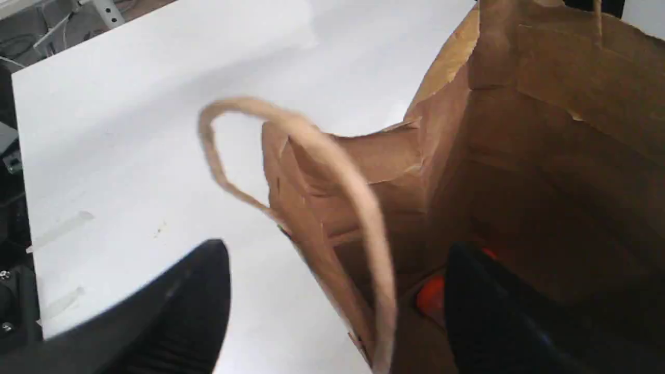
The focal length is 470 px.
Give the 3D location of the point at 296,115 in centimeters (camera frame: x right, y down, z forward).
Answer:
(-5.7, -6.4, 65.7)

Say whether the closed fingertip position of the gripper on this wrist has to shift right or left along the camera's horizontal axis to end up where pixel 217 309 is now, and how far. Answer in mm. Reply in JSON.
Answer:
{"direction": "left", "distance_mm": 27}

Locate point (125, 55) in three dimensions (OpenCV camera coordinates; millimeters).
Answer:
(-386, -192, 868)

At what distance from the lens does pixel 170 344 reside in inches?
3.21

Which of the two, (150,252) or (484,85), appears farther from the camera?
(150,252)

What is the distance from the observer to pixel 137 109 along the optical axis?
0.743m

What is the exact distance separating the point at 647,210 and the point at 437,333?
20.7 centimetres

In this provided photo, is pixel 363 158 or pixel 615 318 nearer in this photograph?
pixel 363 158

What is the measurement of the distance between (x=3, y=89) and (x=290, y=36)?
1848mm

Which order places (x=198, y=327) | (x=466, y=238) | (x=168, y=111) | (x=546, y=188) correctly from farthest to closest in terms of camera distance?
(x=168, y=111) > (x=466, y=238) > (x=546, y=188) > (x=198, y=327)

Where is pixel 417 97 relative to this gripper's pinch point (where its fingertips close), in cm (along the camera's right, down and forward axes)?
(4.8, -6.8, 16.5)

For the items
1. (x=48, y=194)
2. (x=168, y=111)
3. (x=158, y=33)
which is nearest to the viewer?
(x=48, y=194)

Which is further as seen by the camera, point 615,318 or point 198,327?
point 615,318

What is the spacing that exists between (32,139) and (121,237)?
305mm

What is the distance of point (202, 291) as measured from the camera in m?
0.097

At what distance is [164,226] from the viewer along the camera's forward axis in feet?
1.844

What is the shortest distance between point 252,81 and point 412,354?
47.8cm

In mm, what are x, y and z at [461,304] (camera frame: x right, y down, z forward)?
(28, 32, 105)

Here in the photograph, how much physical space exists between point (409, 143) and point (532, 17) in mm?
100

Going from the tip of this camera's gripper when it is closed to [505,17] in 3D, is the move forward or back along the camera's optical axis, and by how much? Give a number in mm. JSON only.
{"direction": "forward", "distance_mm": 150}

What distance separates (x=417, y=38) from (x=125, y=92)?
1.574ft

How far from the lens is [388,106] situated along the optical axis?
2.069 feet

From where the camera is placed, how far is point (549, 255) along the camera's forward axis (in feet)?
1.256

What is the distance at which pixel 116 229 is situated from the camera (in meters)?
0.573

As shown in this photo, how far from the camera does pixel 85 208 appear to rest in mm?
609

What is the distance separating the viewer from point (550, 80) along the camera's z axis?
0.279 m

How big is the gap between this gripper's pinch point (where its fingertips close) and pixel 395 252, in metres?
0.312
